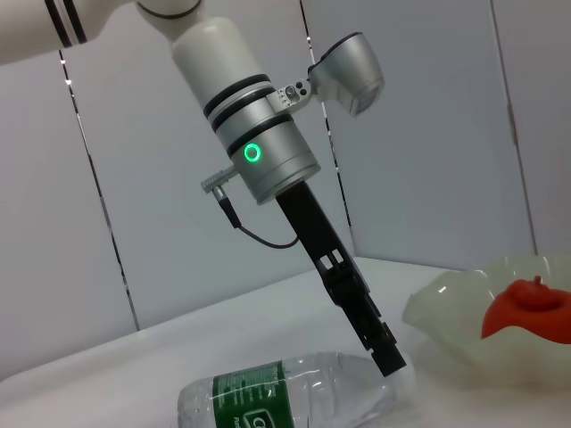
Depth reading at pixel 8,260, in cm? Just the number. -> 76.5
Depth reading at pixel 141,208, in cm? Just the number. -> 84.2
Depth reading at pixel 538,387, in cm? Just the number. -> 40.1
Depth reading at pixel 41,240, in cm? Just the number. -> 78.4
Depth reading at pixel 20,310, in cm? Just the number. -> 77.2
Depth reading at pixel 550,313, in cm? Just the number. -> 42.0
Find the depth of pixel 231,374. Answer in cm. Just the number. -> 40.6
